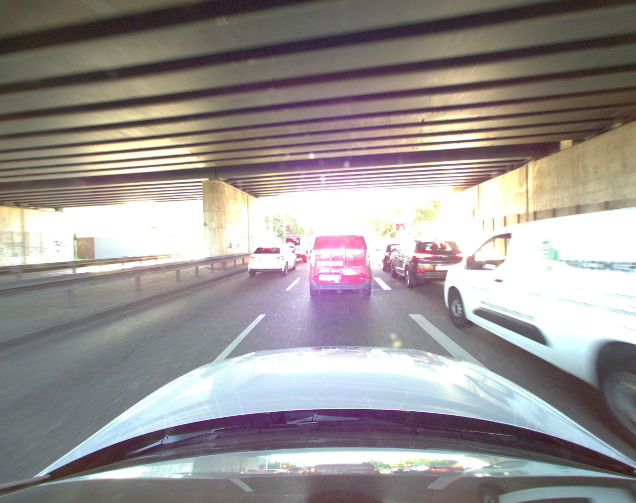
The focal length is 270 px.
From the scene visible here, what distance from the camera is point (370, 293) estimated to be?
25.4ft

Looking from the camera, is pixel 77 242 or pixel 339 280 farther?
pixel 77 242

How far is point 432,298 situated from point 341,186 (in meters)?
13.3

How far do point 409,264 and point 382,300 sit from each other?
6.49ft

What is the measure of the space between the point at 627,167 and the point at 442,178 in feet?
31.0

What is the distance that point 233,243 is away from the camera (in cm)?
1647

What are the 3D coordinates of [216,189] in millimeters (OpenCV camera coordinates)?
(-5440, -3299, 14999)

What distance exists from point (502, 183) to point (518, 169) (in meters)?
1.40

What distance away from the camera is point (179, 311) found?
251 inches

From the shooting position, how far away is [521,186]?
12111 mm

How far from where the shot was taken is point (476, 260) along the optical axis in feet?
13.8

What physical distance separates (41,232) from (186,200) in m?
12.9

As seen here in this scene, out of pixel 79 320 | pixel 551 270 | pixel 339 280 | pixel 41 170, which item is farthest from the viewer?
pixel 41 170

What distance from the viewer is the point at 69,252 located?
27.6 metres

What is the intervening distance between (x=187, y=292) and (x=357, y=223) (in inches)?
2864

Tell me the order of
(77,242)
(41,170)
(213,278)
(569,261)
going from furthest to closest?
(77,242) → (41,170) → (213,278) → (569,261)

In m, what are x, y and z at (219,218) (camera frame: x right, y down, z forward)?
(-5.28, -1.76, 15.12)

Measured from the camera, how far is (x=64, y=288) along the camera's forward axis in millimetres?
5676

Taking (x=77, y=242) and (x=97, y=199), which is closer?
(x=97, y=199)

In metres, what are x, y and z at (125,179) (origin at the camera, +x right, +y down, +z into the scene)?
(-11.58, -4.30, 17.07)

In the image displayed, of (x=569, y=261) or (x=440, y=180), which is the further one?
(x=440, y=180)

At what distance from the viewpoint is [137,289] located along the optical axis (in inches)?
324

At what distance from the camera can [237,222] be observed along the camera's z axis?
56.8 ft
